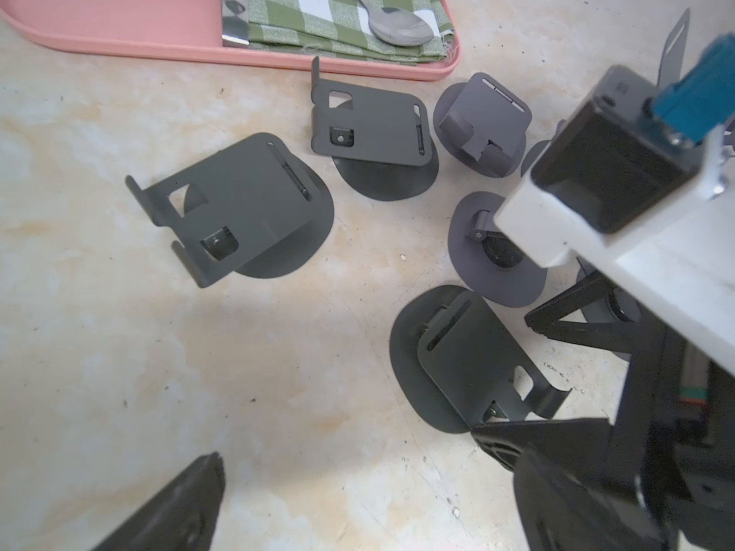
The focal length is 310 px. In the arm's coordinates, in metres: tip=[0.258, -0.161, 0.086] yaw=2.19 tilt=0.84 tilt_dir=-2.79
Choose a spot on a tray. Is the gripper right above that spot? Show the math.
Tray: pixel (155, 24)
Where the gripper would land: (322, 440)
Gap right in the picture ≈ -0.117 m
Gap up in the picture ≈ 0.236 m
Picture right, in the arm's axes = (cos(yaw), sin(yaw)) = (cos(2.19), sin(2.19)) = (-0.580, 0.814)
Picture up, in the arm's axes = (-sin(yaw), cos(yaw)) = (-0.814, -0.580)
Move = gap right · picture right + gap up · picture up = -0.117 · (-0.580, 0.814) + 0.236 · (-0.814, -0.580) = (-0.124, -0.232) m
Goal = tip + move = (0.258, -0.161) + (-0.124, -0.232) = (0.134, -0.393) m
Distance to move = √((-0.124)² + (-0.232)²) = 0.263 m
Lined up (within 0.02 m)? 0.263 ≥ 0.02, so no
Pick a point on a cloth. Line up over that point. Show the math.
Cloth: pixel (317, 22)
Where the gripper would land: (322, 440)
Gap right in the picture ≈ -0.015 m
Gap up in the picture ≈ 0.254 m
Picture right, in the arm's axes = (cos(yaw), sin(yaw)) = (cos(2.19), sin(2.19)) = (-0.580, 0.814)
Picture up, in the arm's axes = (-sin(yaw), cos(yaw)) = (-0.814, -0.580)
Move = gap right · picture right + gap up · picture up = -0.015 · (-0.580, 0.814) + 0.254 · (-0.814, -0.580) = (-0.198, -0.160) m
Goal = tip + move = (0.258, -0.161) + (-0.198, -0.160) = (0.060, -0.321) m
Distance to move = √((-0.198)² + (-0.160)²) = 0.255 m
Lined up before the move (within 0.02 m)? 0.255 ≥ 0.02, so no
